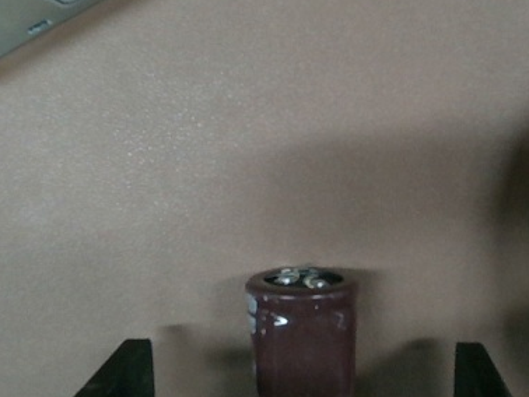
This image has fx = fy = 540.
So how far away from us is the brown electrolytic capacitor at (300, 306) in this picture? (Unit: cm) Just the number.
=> 13.0
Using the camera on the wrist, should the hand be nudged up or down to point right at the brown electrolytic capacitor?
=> up
